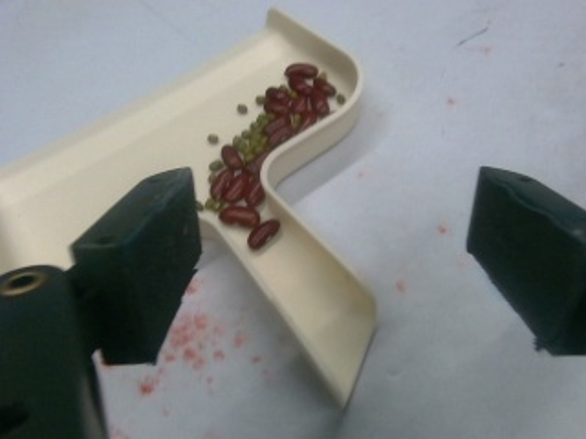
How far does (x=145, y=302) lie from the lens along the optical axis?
2.97 inches

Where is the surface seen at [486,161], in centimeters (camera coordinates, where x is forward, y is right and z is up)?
(16.4, 8.2, 2.4)

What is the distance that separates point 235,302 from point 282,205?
0.041 metres

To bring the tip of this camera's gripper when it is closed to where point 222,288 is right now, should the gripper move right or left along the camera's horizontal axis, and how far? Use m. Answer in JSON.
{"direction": "left", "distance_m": 0.037}

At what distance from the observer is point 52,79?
24.3 centimetres

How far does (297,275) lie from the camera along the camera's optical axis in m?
0.149

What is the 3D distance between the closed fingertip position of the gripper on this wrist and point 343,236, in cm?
5.0

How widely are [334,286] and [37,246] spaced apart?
0.422 ft

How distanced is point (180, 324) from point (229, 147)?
81mm

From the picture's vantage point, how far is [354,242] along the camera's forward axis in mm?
153

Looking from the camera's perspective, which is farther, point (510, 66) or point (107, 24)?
point (107, 24)

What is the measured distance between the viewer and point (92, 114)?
22.0 centimetres

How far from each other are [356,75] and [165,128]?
0.098 meters

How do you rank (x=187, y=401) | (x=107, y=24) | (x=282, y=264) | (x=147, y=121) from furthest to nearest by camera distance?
(x=107, y=24), (x=147, y=121), (x=282, y=264), (x=187, y=401)

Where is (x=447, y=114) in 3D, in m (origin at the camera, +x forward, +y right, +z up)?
(0.182, 0.073, 0.049)

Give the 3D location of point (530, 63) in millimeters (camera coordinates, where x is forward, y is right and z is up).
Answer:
(192, 119, 79)

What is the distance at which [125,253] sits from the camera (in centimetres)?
7.0

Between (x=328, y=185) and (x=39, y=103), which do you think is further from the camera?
(x=39, y=103)

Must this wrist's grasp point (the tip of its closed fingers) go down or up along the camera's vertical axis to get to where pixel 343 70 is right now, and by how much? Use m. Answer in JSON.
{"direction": "up", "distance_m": 0.067}

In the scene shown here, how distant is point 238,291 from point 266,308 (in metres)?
0.013

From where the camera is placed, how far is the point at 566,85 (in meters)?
0.181

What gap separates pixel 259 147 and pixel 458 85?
0.338 feet

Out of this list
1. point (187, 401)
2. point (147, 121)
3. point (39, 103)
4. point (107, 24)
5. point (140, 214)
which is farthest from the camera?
point (107, 24)

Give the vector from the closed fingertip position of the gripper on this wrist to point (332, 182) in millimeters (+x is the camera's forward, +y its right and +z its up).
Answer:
(63, 6, 12)

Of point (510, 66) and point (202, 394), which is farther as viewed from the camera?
point (510, 66)

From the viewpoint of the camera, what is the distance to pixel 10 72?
0.835 feet

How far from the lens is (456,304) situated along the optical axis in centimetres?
13.4
